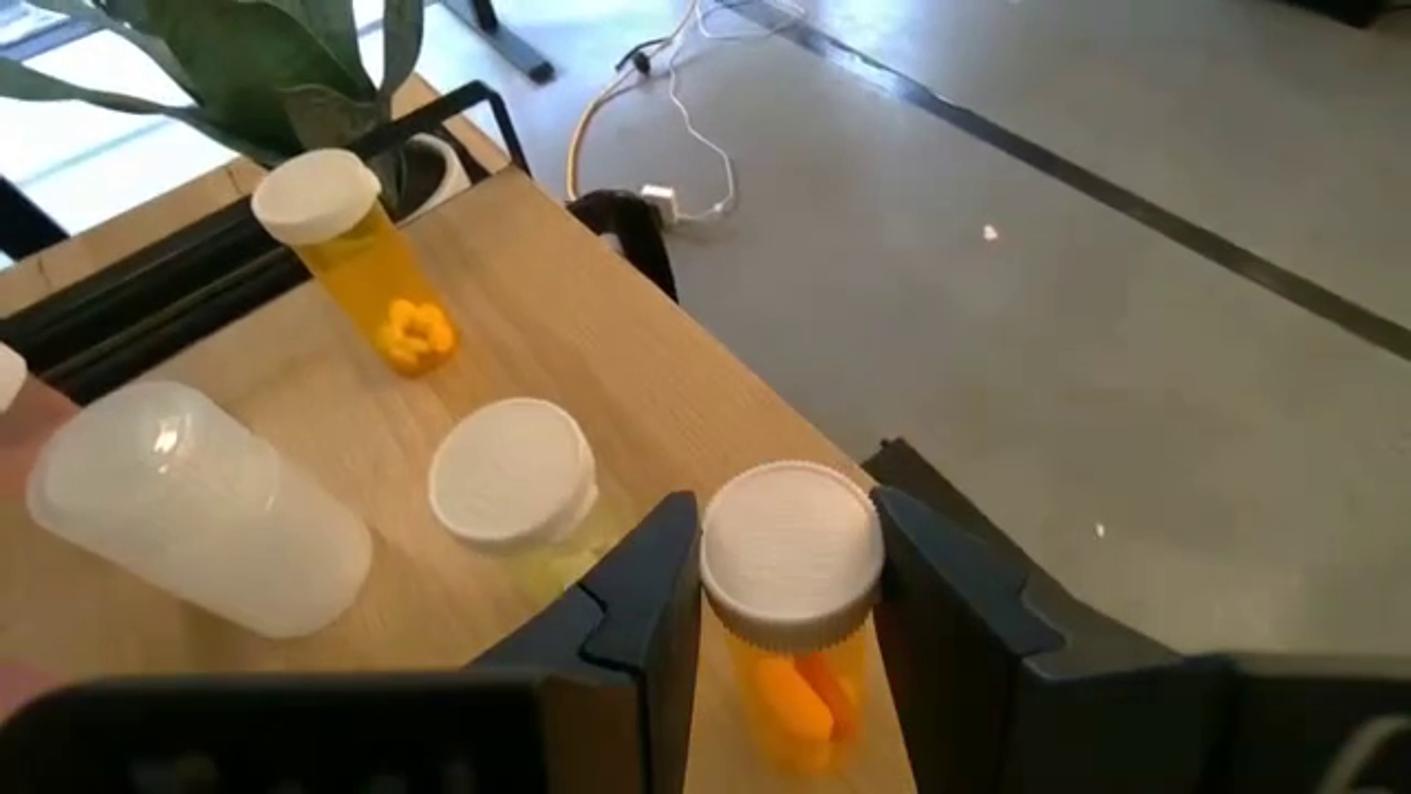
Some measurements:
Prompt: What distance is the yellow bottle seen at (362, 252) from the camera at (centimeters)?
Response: 17.6 centimeters, roughly.

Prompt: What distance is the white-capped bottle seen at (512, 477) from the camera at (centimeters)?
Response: 11.4 centimeters, roughly.

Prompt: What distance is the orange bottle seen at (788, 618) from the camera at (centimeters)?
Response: 8.6 centimeters, roughly.

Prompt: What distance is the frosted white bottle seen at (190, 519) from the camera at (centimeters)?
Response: 12.9 centimeters, roughly.

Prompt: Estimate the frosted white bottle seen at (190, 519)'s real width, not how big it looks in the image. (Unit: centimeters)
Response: 3.6 centimeters or so.

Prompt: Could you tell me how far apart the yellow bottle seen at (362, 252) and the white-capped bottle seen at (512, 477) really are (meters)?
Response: That's roughly 0.096 meters.

